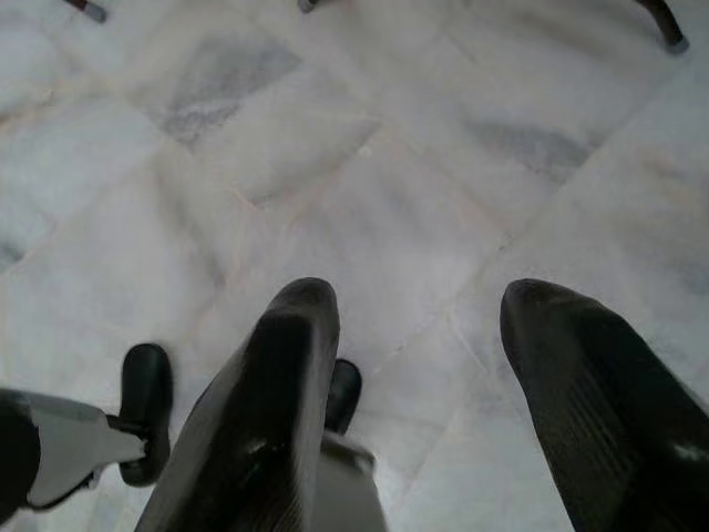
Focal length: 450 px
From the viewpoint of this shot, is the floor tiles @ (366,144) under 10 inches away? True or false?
False.
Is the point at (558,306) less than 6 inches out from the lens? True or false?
True.
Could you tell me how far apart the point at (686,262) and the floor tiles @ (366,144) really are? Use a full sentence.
A string stretched from the point at (686,262) to the floor tiles @ (366,144) would measure 20.1 inches.
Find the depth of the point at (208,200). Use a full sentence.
From the lens, the point at (208,200) is about 28.2 inches away.
